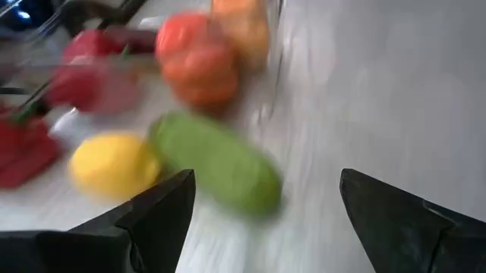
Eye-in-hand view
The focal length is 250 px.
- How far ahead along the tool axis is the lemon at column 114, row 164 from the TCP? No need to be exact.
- Approximately 6 centimeters.
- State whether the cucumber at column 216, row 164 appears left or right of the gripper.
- I'm going with left.
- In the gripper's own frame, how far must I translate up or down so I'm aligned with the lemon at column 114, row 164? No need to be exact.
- It's 2 centimeters down in the gripper's frame.
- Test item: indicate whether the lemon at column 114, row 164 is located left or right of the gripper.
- For the lemon at column 114, row 164, it's left.
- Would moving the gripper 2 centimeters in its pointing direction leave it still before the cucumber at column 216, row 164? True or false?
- True.
